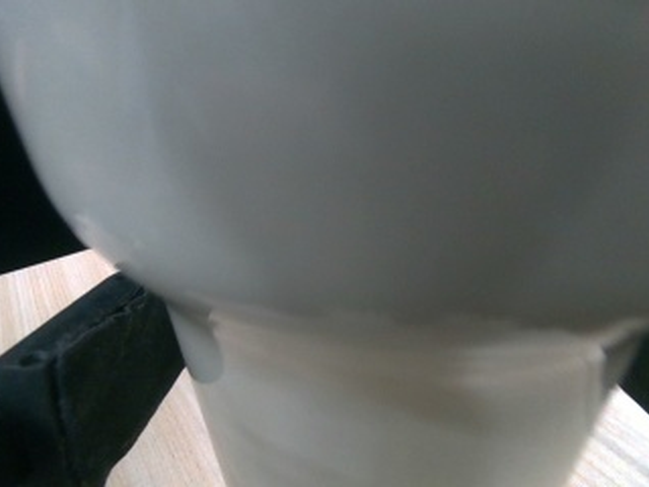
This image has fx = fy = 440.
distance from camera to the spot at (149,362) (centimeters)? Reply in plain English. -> 7.4 cm.
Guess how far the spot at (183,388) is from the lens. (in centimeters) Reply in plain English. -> I'd estimate 20.4 cm.
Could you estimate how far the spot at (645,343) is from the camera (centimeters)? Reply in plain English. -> It's 7.2 cm away.
